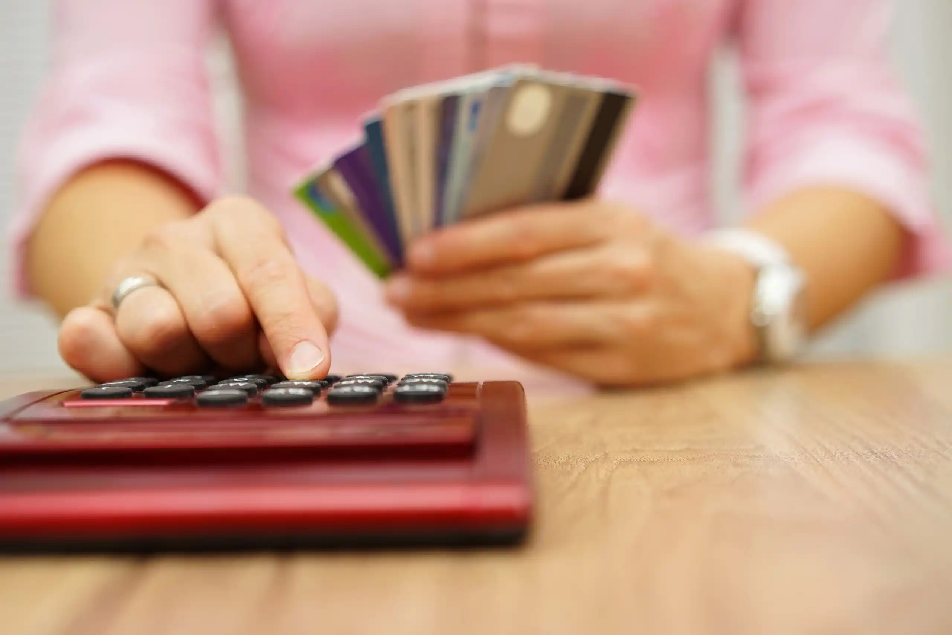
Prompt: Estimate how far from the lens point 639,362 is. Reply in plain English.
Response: Depth: 21.3 inches.

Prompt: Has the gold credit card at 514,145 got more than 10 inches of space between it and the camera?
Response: yes

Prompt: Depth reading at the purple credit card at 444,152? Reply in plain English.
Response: I'd estimate 19.6 inches.

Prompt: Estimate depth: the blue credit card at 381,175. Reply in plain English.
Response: Looks like 20.3 inches.

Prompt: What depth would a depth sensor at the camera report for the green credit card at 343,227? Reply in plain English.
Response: Roughly 21.6 inches from the viewpoint.

